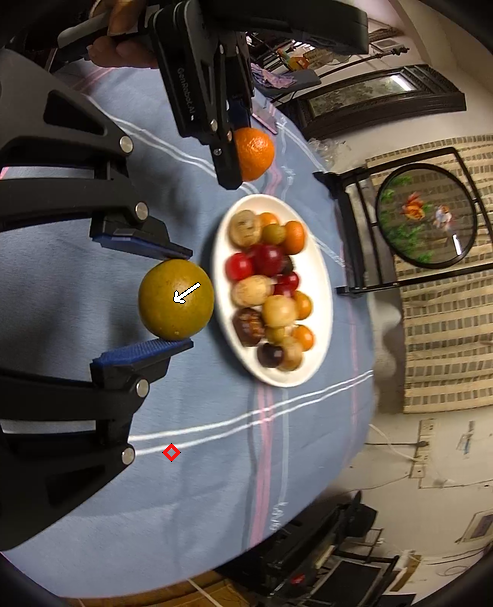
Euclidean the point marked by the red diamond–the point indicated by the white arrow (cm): 15.8
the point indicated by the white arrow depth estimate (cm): 9.8
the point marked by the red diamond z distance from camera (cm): 16.9
